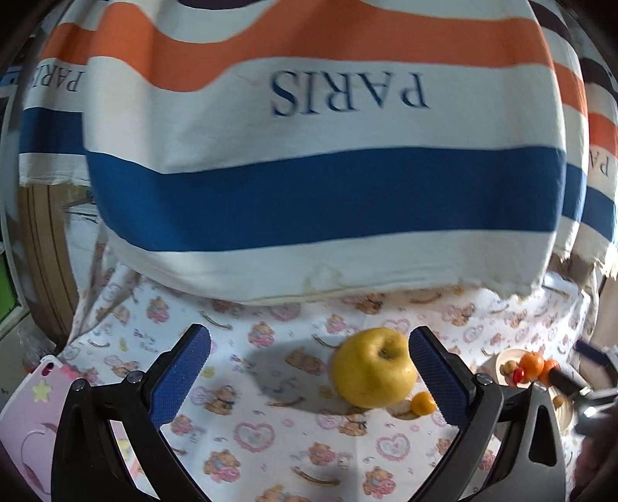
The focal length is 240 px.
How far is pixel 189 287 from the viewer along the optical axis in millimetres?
155

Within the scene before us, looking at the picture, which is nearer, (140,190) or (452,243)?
(140,190)

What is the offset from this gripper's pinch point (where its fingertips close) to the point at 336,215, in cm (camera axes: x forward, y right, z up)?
(3.4, 2.0, 6.4)

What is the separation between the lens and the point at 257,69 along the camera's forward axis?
117mm

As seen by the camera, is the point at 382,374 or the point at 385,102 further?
the point at 382,374

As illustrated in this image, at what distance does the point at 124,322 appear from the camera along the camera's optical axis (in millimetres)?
233

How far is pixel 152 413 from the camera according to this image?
2.00 inches

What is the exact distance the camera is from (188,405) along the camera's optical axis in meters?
0.182

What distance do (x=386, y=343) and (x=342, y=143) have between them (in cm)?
17.9

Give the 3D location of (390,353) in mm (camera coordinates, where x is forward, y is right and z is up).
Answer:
(201, 78, -90)

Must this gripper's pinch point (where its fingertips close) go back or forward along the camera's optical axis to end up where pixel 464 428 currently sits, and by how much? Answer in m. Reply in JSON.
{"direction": "back", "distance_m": 0.086}

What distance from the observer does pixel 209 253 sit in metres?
0.159

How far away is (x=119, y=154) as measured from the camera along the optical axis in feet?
0.381

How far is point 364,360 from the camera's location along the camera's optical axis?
0.630 feet

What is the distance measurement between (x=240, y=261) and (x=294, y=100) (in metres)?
0.122

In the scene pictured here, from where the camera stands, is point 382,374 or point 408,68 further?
point 382,374

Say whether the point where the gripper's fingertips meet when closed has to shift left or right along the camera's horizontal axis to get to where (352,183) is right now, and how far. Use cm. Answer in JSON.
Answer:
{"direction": "right", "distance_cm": 3.2}

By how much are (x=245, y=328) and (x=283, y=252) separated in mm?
131

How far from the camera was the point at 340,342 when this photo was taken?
0.867 ft

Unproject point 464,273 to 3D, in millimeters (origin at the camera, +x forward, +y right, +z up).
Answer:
(158, 124, -13)

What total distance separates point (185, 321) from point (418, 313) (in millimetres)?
275

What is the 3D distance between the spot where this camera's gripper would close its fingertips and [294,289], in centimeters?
4.4

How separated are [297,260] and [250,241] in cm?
3.7

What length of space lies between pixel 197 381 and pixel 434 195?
28.6 cm

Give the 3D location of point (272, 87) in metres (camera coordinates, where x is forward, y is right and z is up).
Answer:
(0.127, -0.024, 0.114)
